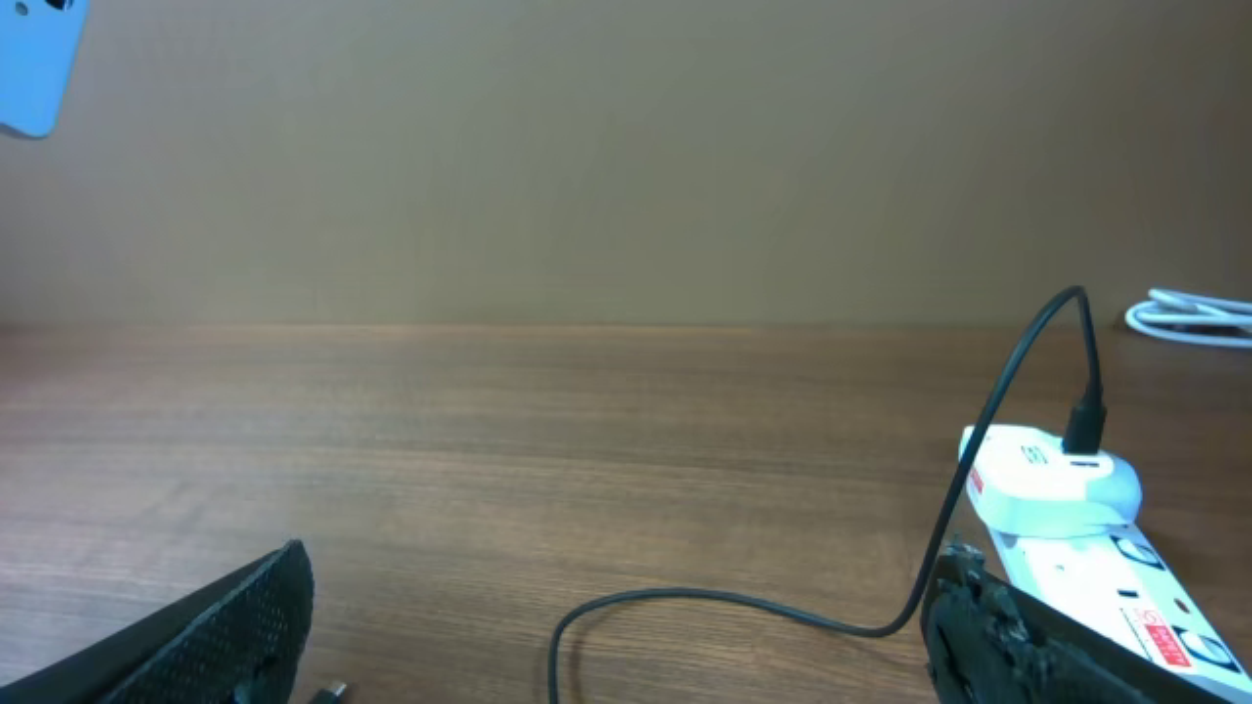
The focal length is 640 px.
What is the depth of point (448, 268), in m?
0.663
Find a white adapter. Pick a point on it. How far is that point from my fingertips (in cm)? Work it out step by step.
Where the fingertips would meet: pixel (618, 583), depth ≈ 9.5 cm
White adapter: pixel (1045, 491), depth ≈ 30.0 cm
Forward = object depth - fingertip depth = 30.0 - 9.5 = 20.5 cm
Right of the fingertips ≈ 20.3 cm
Down from the fingertips ≈ 3.3 cm
Total distance = sqrt(forward^2 + right^2 + down^2) = sqrt(20.5^2 + 20.3^2 + 3.3^2) = 29.0 cm
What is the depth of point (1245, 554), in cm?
32.4
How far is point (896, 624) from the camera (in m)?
0.300
